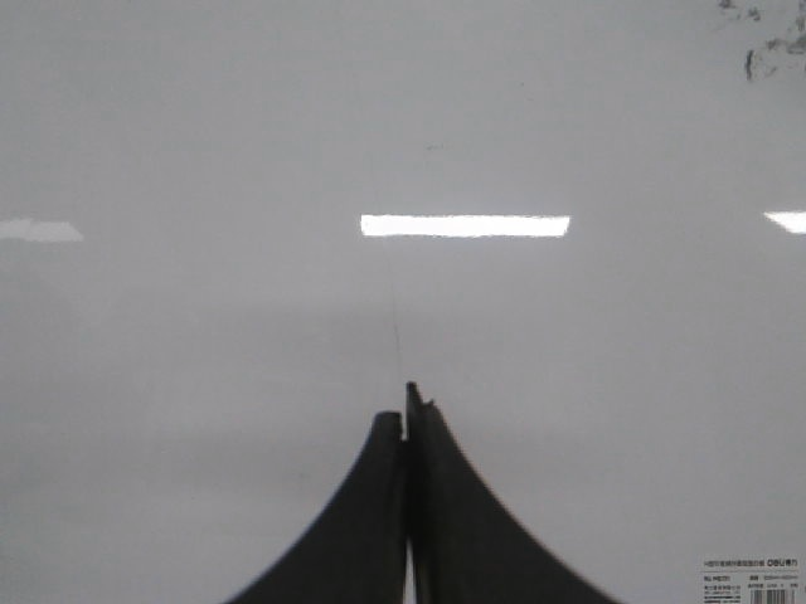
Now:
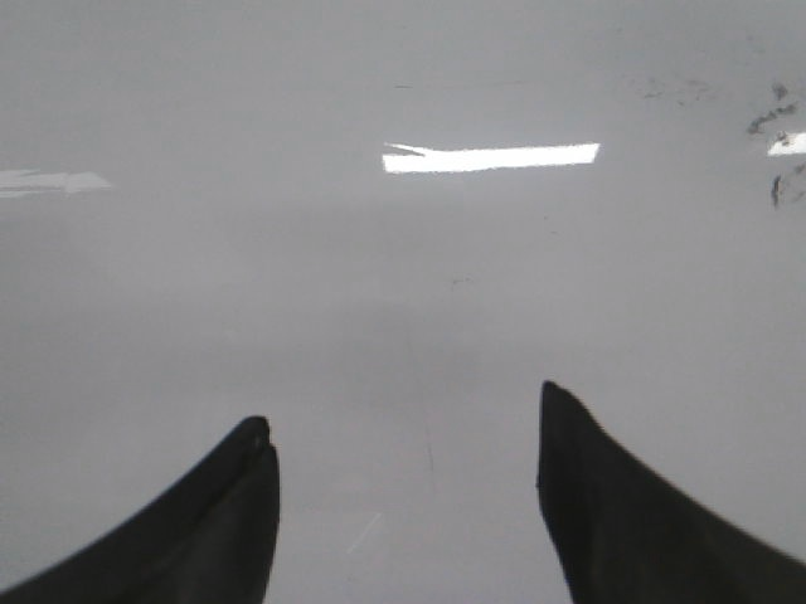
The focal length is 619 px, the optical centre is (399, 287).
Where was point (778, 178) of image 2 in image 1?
[751, 52]
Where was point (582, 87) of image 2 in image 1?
out of view
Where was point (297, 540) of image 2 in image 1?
[245, 430]
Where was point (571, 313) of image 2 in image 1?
[545, 180]
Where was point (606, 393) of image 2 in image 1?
[581, 263]
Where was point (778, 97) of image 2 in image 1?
out of view
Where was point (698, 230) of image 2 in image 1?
[674, 100]
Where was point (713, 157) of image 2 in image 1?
[687, 30]
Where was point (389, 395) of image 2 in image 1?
[354, 268]
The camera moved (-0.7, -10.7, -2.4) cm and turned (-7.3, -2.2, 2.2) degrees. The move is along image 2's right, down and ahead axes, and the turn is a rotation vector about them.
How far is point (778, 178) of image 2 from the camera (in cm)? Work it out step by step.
In image 1: (751, 52)
Lens distortion: small
Corrected for the turn = (751, 52) rotated by (7.3, 2.2, -2.2) degrees = (795, -66)
Disparity in y = -66 − 178 = -244 px
Pixels from centre = -66 − 287 = -353 px
Depth = (focal length × move down − pixels from centre × move ahead) / disparity = (619 × (-10.7) − (-353) × (-2.4)) / (-244) = (-6623.3 − 847.2) / (-244) = -7470.5 / (-244) = 30.6 cm
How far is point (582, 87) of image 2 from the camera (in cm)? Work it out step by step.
In image 1: out of view, so can't triangulate
Estimated depth ≈ 31.0 cm
